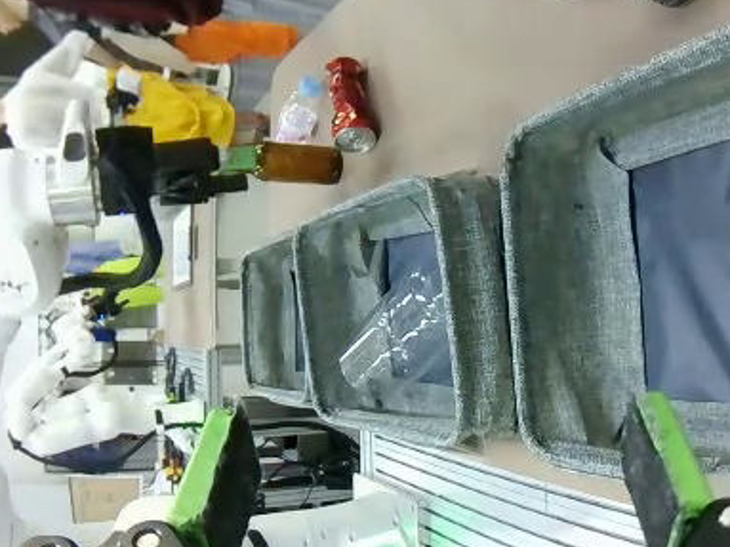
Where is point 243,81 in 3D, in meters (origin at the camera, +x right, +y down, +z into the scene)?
(-0.809, -1.246, 4.340)

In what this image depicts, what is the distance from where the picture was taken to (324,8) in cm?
245.9

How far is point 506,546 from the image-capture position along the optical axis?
0.822 metres

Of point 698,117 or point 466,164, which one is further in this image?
point 466,164

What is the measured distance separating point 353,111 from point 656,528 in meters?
0.762

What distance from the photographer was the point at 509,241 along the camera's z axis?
44.8cm

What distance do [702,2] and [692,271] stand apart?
0.178 m

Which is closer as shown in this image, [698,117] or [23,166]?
[698,117]

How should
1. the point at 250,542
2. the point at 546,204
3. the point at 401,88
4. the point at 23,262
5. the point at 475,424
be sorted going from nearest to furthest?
the point at 546,204 → the point at 475,424 → the point at 23,262 → the point at 401,88 → the point at 250,542

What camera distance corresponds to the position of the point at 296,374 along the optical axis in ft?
3.573

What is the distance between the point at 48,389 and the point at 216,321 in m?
0.699

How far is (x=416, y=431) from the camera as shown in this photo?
58.8 centimetres

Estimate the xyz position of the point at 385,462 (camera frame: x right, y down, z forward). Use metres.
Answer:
(0.033, 0.320, 1.140)

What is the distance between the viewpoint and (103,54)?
96.25 inches

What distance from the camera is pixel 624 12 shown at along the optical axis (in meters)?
0.454

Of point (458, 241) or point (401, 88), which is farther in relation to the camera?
point (401, 88)

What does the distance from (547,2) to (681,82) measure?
0.231 meters

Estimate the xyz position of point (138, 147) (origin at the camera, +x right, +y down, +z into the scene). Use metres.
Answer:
(-0.236, -0.127, 0.681)

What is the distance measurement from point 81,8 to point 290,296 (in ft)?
4.404

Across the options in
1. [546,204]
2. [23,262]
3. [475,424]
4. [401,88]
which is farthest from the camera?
[401,88]

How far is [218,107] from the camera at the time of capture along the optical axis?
8.579ft

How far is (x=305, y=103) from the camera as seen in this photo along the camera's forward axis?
1.064m

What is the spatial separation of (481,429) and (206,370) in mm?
2147
